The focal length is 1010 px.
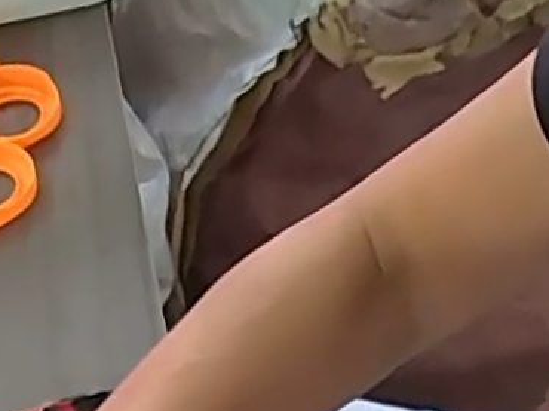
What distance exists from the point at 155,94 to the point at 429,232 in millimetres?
494

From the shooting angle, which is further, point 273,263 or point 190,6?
point 190,6

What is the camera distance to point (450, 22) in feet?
2.115

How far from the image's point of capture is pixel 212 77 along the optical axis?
796mm

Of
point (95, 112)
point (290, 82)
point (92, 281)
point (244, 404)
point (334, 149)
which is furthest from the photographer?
point (334, 149)

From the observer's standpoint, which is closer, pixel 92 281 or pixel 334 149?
pixel 92 281

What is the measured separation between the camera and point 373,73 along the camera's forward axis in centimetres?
63.9

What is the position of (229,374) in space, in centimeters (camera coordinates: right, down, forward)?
(-1.6, 5.8, 34.6)

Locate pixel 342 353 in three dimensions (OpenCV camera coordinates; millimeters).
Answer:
(25, 55, 376)

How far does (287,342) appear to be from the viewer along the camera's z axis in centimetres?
36.0

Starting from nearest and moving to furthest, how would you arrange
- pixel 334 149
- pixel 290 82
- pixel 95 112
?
1. pixel 95 112
2. pixel 290 82
3. pixel 334 149

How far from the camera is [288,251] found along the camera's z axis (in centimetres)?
38.6

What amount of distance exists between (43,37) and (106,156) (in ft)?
0.353

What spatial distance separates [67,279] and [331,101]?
31.9 centimetres

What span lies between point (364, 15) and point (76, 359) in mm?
292

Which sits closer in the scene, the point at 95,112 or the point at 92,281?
the point at 92,281

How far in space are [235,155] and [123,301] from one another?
259 mm

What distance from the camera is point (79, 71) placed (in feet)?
1.957

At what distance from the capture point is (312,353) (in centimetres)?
36.6

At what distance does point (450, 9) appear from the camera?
0.640m

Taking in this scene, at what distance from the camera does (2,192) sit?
1.767 feet

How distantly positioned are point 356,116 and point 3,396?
0.412 meters

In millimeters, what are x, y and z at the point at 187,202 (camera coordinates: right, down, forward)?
(-63, -2, 727)
